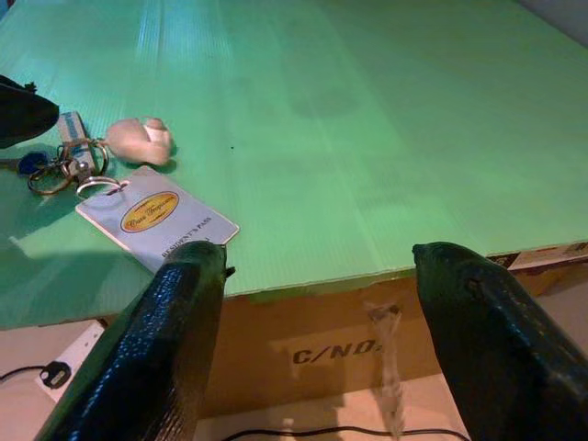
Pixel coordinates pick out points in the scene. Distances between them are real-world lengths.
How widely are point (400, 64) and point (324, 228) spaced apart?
21.7 cm

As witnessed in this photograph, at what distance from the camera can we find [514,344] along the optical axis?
6.2 centimetres

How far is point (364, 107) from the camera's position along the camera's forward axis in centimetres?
29.0

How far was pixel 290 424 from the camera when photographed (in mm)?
655

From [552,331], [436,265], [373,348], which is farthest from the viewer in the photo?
[373,348]

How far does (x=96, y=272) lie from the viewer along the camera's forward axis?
0.594 feet

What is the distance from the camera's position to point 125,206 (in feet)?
0.68

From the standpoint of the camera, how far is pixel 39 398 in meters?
0.66

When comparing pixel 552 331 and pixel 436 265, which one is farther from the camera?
pixel 436 265

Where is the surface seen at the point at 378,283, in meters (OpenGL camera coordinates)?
(0.044, -0.034, -0.202)

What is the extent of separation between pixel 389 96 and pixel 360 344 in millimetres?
304

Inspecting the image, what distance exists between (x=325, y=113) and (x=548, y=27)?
1.080 feet

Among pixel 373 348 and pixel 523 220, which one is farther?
pixel 373 348

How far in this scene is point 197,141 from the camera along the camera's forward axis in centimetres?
25.3

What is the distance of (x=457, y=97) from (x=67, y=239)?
0.988ft

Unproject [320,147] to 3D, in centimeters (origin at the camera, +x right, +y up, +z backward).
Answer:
(1.6, 5.0, -25.4)

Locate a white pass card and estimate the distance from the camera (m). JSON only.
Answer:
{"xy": [157, 224], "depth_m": 0.199}

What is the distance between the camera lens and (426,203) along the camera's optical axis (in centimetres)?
22.4
